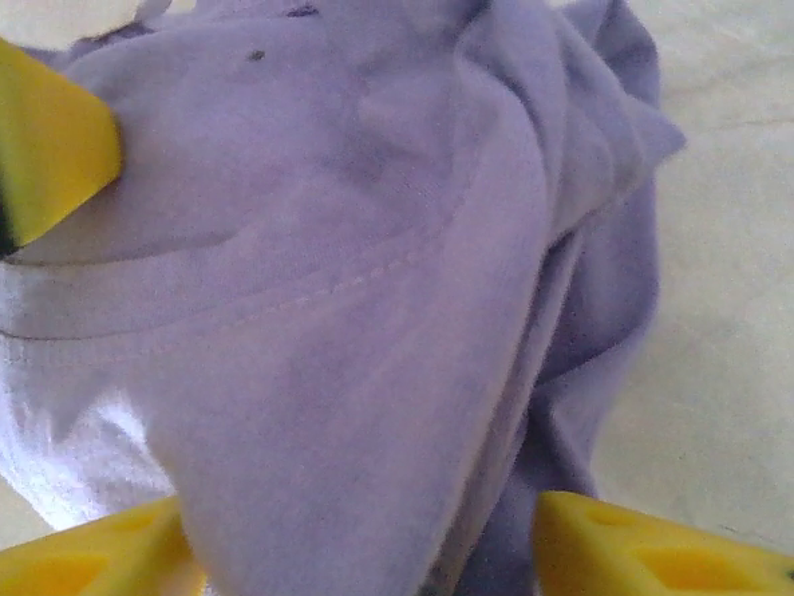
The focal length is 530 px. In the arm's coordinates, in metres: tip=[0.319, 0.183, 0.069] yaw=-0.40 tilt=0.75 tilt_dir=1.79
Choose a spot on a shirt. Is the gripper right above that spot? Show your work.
Shirt: pixel (340, 335)
Going straight down, the gripper lands at: (369, 521)
Offset right in the picture ≈ 0.005 m (measured in the arm's xy plane; from this camera angle, the point appears left of the landing spot)
Offset up in the picture ≈ 0.031 m
Picture right, in the arm's axes = (cos(yaw), sin(yaw)) = (cos(-0.40), sin(-0.40)) = (0.921, -0.389)
Picture up, in the arm's axes = (-sin(yaw), cos(yaw)) = (0.389, 0.921)
Move = offset right * picture right + offset up * picture up = 0.005 * (0.921, -0.389) + 0.031 * (0.389, 0.921) = (0.017, 0.027) m
Target = tip + move = (0.319, 0.183) + (0.017, 0.027) = (0.336, 0.210) m
Distance to move = sqrt(0.017^2 + 0.027^2) = 0.032 m
Lined up (within 0.02 m)? 0.032 >= 0.02, so no
